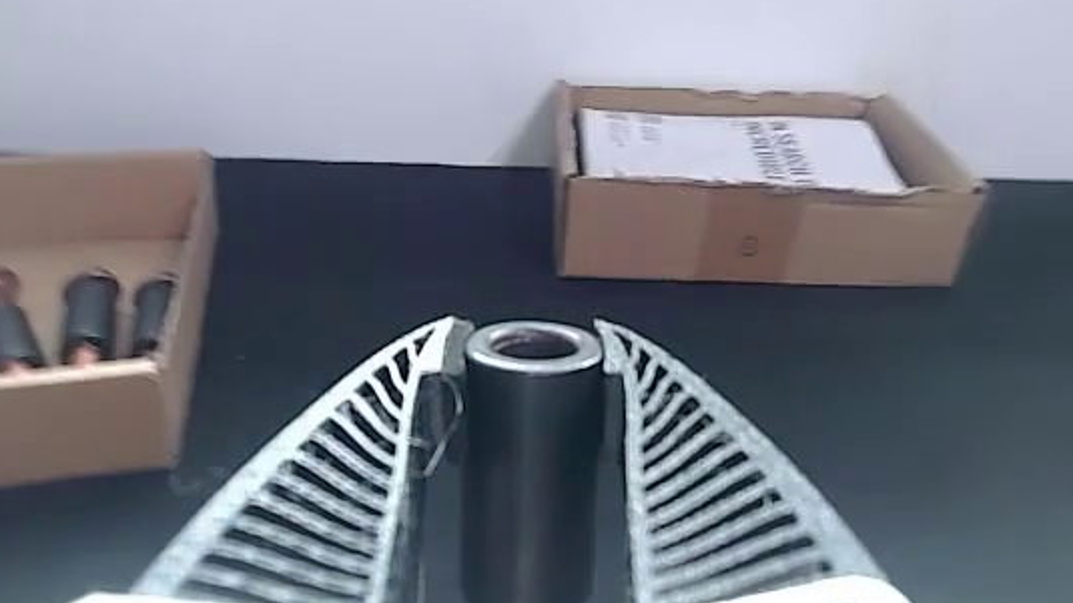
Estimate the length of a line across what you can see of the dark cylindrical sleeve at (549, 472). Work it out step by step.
True span ≈ 1.9 cm
Edges: (462, 469), (597, 474)
Apparent span = √((597 − 462)² + (474 − 469)²) = 135 px
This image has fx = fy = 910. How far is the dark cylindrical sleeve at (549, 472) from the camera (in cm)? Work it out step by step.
Distance from the camera = focal length × true span ÷ apparent span = 910 × 1.9 ÷ 135 = 12.8 cm
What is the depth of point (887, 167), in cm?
44.8
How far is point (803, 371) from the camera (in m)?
0.366
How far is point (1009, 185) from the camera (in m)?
0.529
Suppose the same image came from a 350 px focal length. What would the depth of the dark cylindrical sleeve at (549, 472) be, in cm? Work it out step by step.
Distance from the camera = focal length × true span ÷ apparent span = 350 × 1.9 ÷ 135 = 4.9 cm
